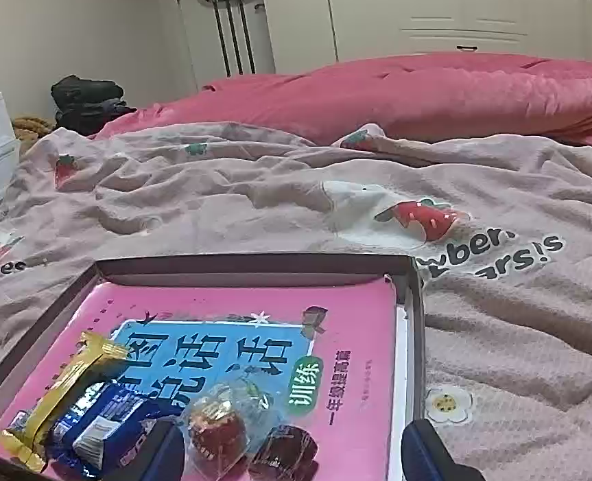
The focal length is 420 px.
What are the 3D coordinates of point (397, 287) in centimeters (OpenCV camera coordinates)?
(7.7, 3.4, 31.2)

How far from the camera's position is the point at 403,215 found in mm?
387

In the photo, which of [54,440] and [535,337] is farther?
[535,337]

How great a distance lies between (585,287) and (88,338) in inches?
14.39

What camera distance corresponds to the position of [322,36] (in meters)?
2.403

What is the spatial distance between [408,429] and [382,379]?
14.4 cm

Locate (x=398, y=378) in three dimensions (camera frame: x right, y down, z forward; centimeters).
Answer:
(6.3, 8.2, 24.0)

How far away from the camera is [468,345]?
10.20 inches

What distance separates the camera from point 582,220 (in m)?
0.354

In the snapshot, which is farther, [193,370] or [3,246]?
[3,246]

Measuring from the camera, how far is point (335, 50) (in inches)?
95.55

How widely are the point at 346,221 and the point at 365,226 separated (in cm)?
2.1

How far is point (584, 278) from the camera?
0.263m

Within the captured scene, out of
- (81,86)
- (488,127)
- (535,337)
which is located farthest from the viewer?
(81,86)

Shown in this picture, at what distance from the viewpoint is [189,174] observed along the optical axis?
1.873ft

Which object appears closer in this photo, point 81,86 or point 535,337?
point 535,337

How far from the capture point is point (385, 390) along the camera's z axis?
235mm

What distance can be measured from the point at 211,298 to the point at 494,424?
241 millimetres

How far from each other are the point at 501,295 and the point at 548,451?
12.3cm

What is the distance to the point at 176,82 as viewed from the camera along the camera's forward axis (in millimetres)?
3244

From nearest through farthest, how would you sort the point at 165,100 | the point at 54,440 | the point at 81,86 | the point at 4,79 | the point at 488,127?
the point at 54,440
the point at 488,127
the point at 4,79
the point at 81,86
the point at 165,100

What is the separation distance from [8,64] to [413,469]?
7.717ft

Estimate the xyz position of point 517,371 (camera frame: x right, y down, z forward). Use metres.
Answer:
(0.138, 0.076, 0.226)
